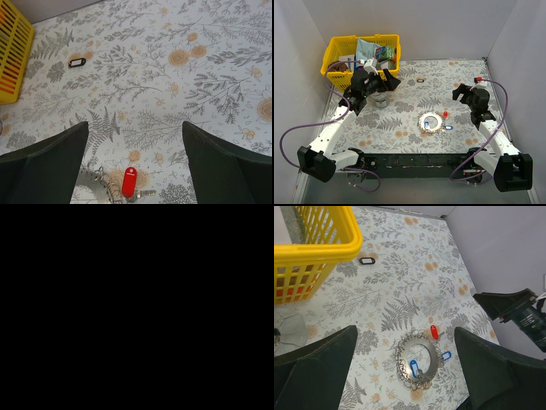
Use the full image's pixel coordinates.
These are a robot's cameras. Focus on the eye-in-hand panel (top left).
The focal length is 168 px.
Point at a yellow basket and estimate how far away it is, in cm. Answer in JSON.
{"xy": [13, 55], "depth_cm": 44.0}
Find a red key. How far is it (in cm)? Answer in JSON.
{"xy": [129, 181], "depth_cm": 28.1}
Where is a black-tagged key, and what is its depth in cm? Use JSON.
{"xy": [77, 63], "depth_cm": 41.7}
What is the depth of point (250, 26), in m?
0.313
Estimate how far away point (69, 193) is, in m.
0.107
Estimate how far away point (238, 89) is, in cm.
28.1
